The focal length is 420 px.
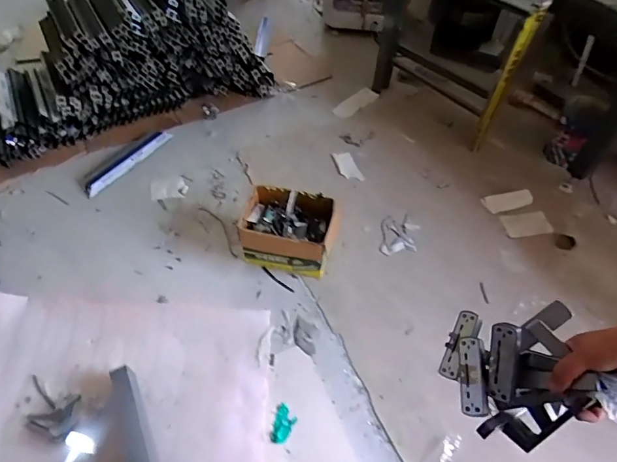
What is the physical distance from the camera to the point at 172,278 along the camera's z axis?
1.652 meters

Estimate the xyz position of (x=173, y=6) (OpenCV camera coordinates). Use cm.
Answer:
(-58.7, -97.8, 178.2)

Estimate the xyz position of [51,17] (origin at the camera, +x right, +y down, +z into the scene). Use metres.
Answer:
(-1.229, -1.022, 1.939)

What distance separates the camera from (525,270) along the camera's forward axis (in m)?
1.704

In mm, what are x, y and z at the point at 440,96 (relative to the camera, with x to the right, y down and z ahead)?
(716, -733, 2295)

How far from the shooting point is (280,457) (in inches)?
49.51

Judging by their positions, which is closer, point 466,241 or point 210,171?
point 466,241

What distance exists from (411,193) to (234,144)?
0.934 metres

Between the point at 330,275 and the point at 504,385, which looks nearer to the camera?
the point at 504,385

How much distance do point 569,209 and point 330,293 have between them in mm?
1121

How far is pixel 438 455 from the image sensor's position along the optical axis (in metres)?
1.278

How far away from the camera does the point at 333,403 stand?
1382 millimetres

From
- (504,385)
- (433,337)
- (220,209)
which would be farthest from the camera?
(220,209)

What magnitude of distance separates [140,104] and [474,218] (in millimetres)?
1803

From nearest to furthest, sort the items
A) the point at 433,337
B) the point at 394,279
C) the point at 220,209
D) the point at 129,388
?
1. the point at 129,388
2. the point at 433,337
3. the point at 394,279
4. the point at 220,209

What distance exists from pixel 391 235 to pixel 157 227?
3.440ft

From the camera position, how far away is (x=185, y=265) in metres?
1.710

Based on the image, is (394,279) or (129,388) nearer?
(129,388)

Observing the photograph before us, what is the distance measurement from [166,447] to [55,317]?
0.703 metres

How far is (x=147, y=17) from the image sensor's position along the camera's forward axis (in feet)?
5.965

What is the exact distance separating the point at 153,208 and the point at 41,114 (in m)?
0.733

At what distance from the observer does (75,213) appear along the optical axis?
6.079ft

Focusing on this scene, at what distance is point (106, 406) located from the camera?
1258 mm
